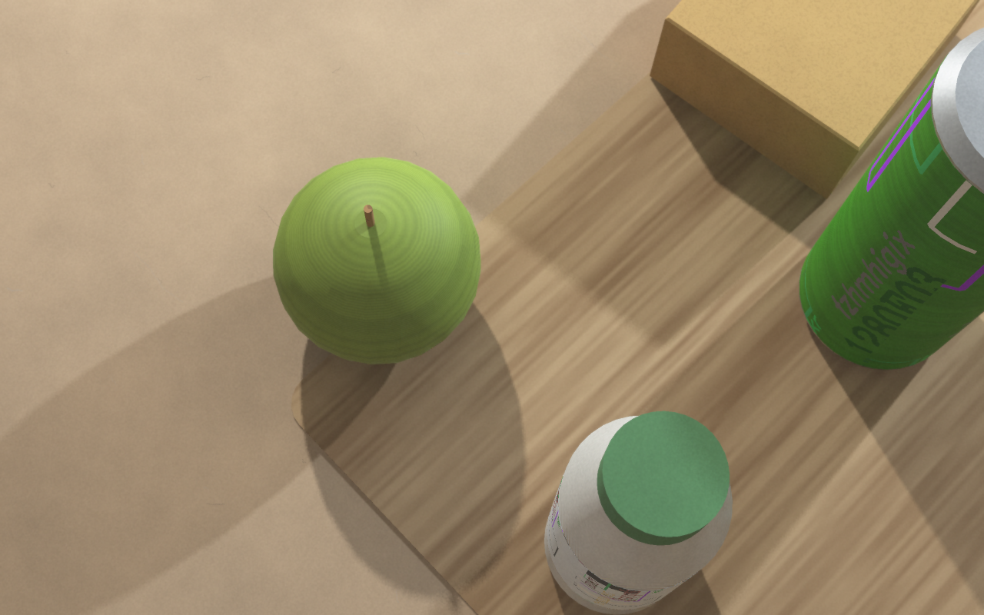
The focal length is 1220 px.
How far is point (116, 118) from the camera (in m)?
0.435
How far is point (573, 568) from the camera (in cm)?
33.9
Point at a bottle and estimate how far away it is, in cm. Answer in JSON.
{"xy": [638, 511], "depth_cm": 28.4}
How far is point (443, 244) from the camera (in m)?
0.363
